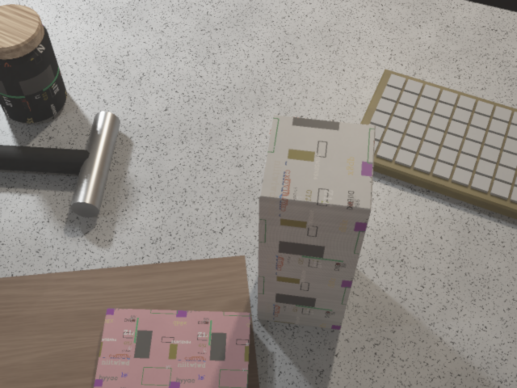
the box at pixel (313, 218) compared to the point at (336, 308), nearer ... box at pixel (313, 218)
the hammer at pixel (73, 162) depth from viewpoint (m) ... 0.675
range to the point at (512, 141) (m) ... 0.701
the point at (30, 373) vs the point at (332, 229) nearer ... point at (332, 229)
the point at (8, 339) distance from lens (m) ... 0.595
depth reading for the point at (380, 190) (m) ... 0.687
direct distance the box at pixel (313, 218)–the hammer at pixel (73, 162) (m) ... 0.305
